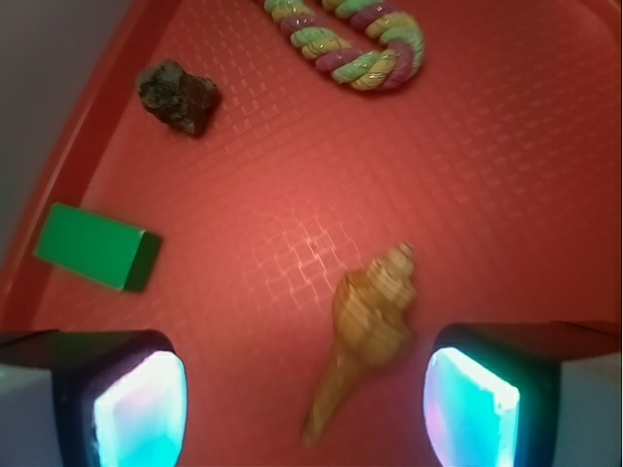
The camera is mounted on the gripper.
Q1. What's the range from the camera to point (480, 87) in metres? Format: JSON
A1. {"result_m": 0.153}

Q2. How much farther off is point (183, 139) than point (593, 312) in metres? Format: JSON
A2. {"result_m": 0.048}

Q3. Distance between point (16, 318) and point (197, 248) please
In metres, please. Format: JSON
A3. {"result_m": 0.110}

